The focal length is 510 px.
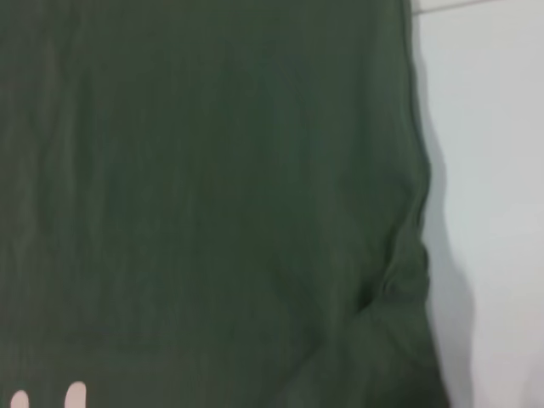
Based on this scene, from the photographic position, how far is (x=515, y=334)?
8.23 inches

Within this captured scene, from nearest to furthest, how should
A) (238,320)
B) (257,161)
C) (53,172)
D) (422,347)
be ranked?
1. (422,347)
2. (238,320)
3. (257,161)
4. (53,172)

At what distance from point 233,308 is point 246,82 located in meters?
0.135

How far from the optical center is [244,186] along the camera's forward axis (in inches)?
10.94

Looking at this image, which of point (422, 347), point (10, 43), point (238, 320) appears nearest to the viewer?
point (422, 347)

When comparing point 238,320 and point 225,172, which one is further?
point 225,172

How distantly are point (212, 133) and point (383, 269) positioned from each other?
130 mm

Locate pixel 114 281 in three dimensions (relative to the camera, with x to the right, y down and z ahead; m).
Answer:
(-0.089, 0.041, 0.282)

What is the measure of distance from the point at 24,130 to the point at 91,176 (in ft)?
0.249

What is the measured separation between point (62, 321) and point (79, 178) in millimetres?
88

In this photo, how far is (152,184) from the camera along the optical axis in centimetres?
29.9

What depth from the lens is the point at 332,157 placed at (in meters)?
0.266

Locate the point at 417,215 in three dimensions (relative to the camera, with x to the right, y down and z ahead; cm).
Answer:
(6.4, 0.4, 23.6)

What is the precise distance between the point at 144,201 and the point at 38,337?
0.093 meters

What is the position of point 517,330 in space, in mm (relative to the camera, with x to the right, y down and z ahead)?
(97, 50, 210)

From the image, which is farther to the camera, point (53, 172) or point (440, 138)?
point (53, 172)

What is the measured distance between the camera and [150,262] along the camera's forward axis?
0.279 metres

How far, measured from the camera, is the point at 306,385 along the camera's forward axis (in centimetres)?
21.6

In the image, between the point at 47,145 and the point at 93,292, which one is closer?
the point at 93,292

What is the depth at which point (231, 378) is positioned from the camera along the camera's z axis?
9.46 inches

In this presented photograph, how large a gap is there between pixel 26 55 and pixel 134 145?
0.459 ft

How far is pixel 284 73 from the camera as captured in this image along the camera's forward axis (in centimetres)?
29.8

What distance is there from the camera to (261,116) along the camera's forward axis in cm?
29.2
